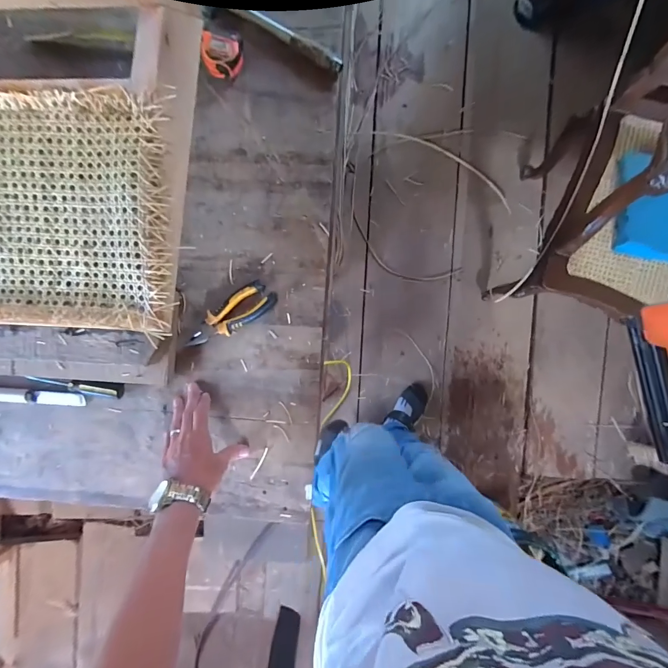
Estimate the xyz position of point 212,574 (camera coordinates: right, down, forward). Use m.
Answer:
(-0.492, 0.975, 1.410)

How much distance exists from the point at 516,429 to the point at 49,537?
189.2cm

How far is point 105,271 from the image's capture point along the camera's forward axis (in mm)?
480

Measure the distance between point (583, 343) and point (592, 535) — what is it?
85.3 centimetres

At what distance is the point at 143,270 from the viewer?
464mm

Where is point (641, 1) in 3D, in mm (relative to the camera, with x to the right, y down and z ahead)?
(615, -666, 710)

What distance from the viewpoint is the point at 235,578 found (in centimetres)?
139.9

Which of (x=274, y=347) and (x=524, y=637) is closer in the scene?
(x=524, y=637)

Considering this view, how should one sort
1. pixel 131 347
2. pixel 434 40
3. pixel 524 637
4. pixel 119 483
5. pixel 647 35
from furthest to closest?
1. pixel 434 40
2. pixel 647 35
3. pixel 119 483
4. pixel 131 347
5. pixel 524 637

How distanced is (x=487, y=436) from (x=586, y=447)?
401 millimetres

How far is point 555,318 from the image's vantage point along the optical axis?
4.294 feet

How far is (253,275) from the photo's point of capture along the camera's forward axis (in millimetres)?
577

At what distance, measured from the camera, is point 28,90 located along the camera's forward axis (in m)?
0.441

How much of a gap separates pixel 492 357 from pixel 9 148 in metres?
1.387

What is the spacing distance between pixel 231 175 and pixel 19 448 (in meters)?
0.590

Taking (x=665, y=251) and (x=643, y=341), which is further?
(x=665, y=251)

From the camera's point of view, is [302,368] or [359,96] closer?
[302,368]

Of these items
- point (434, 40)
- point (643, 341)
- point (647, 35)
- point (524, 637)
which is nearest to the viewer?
point (524, 637)

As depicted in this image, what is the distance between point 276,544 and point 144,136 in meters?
1.418

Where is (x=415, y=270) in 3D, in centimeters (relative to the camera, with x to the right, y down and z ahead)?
(30.7, -23.9, 132.1)

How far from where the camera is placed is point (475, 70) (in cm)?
121.4

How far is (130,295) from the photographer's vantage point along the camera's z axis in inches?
18.77

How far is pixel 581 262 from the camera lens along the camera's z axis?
882 mm
